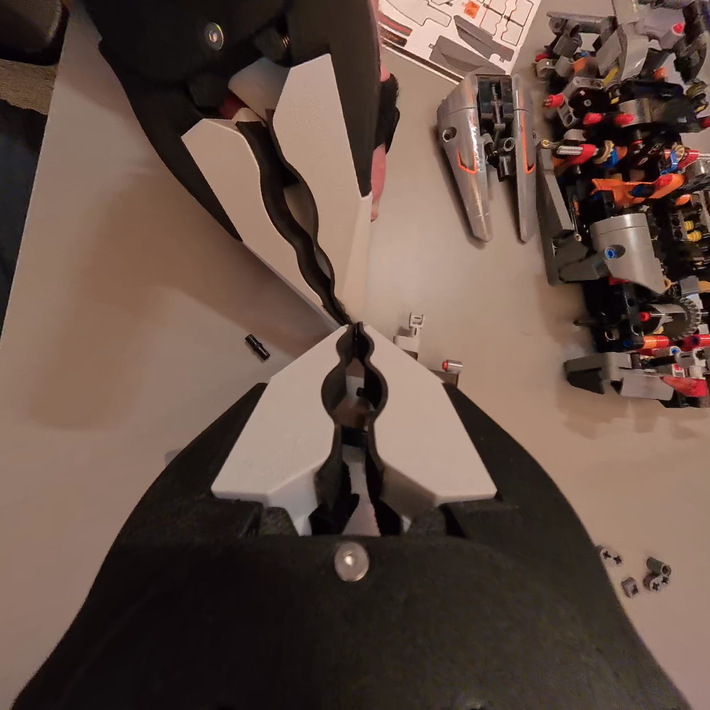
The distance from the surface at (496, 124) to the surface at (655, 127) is 3.8 inches.
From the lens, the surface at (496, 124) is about 7.6 inches away.
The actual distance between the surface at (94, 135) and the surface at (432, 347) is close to 9.4 inches.
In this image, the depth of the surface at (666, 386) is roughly 6.6 inches.
